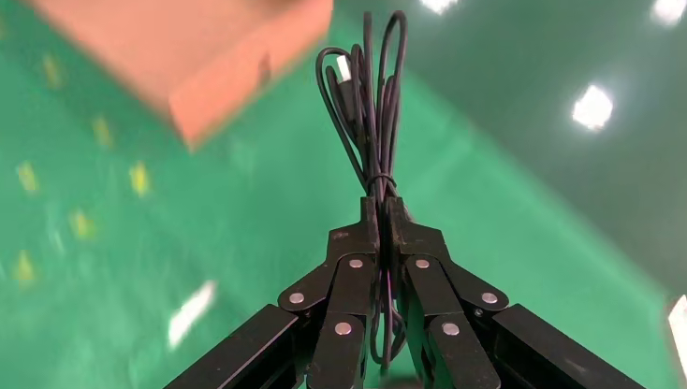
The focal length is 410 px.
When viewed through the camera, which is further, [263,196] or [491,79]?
[491,79]

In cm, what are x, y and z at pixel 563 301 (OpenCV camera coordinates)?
(18.1, 8.8, 32.4)

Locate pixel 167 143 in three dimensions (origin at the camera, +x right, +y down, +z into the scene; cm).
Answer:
(-14.2, -4.1, 33.6)

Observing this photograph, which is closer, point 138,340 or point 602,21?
point 138,340

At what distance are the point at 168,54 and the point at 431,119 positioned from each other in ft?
0.804

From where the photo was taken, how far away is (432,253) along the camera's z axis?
0.120 m

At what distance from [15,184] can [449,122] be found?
0.356 meters

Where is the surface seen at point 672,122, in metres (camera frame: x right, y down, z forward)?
(0.370, -0.082, 0.444)

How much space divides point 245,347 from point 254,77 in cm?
29.5

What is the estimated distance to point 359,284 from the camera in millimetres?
105

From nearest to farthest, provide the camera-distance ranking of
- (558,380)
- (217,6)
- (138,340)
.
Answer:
1. (558,380)
2. (138,340)
3. (217,6)

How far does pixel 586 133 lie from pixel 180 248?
400 mm

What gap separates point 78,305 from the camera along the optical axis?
27.7 cm

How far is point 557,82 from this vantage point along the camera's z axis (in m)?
0.438

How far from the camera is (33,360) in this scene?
261mm

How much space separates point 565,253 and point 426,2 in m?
0.305

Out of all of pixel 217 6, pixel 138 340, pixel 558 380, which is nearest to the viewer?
pixel 558 380

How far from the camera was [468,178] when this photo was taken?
1.192ft

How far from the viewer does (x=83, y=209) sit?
0.304m

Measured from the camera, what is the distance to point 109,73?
35.7 centimetres

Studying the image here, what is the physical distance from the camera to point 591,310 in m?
0.325

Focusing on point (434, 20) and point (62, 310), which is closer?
point (62, 310)

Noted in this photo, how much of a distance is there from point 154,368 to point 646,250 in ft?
1.374
